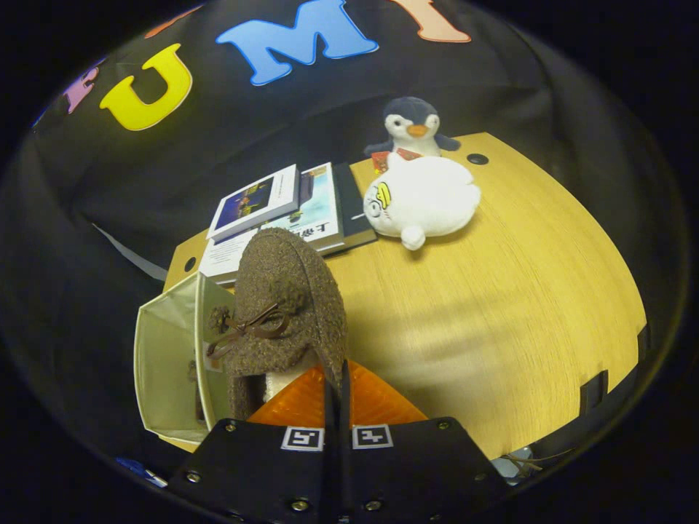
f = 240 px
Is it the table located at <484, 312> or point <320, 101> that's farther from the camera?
point <320, 101>
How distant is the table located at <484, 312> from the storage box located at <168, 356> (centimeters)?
54.0
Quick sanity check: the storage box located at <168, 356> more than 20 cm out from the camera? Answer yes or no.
Yes
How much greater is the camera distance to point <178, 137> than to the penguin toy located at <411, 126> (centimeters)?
14.1
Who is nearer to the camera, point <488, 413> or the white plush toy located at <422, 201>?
point <488, 413>
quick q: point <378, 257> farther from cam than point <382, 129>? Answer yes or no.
No
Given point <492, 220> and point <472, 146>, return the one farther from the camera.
point <472, 146>
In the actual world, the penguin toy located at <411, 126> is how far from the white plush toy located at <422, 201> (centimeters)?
16.4
